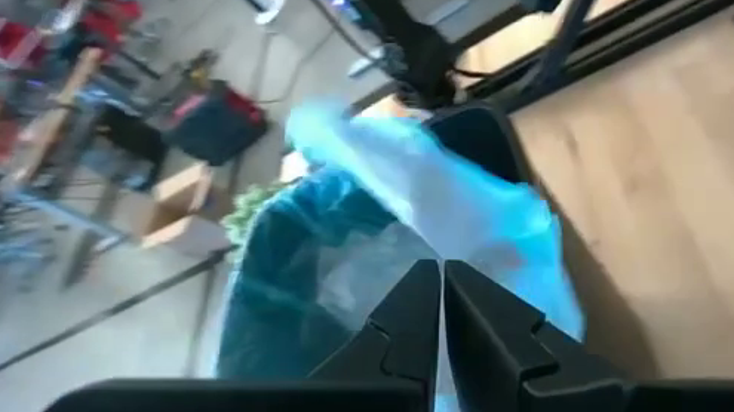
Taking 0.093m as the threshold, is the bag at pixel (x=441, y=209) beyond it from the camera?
Yes
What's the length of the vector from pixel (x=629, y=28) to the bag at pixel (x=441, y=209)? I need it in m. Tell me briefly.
The direct distance between pixel (x=629, y=28) and the bag at pixel (x=441, y=209) works out to 0.560m.
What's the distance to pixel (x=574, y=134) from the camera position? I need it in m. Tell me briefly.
The z-distance from the camera to pixel (x=574, y=134) is 0.560m.
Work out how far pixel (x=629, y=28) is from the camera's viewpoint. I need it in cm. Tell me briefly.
Pixel (x=629, y=28) has a depth from the camera of 56.3cm.
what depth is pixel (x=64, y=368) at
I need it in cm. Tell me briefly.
The depth of pixel (x=64, y=368) is 310.7cm.
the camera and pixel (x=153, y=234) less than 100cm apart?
No
